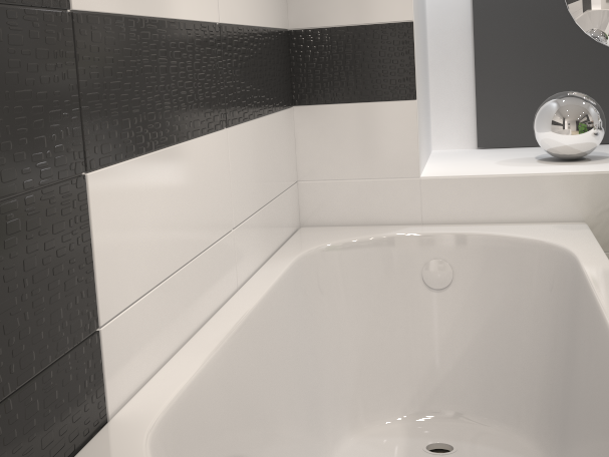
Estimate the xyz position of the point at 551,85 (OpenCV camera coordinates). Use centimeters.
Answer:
(106, -62, 386)

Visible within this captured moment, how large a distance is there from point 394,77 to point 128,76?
161 centimetres

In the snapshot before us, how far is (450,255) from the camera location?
10.1ft

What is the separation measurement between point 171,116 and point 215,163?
342 millimetres

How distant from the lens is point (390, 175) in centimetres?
324

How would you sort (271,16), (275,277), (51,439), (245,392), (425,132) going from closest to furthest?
(51,439)
(245,392)
(275,277)
(271,16)
(425,132)

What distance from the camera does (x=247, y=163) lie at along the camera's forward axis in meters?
2.60

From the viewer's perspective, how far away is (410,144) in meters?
3.20

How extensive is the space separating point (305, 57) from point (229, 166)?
94 cm

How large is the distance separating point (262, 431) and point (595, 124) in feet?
5.95

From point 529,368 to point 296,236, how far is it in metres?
0.89

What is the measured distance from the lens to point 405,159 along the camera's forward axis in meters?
3.22

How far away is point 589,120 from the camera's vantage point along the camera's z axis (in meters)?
3.29

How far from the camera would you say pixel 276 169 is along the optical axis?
297 cm

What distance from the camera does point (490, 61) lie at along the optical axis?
3881 millimetres

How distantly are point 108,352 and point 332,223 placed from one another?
1771 millimetres

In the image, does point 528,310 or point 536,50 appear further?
point 536,50

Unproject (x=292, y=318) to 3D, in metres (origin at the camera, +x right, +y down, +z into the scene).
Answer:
(-0.04, 0.27, 2.68)

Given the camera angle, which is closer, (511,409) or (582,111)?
(511,409)

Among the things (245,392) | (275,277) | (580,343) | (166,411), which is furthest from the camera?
(275,277)

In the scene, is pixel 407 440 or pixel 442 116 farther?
pixel 442 116

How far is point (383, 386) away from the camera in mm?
3120

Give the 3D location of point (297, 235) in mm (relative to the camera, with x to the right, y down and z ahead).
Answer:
(-26, 22, 3178)
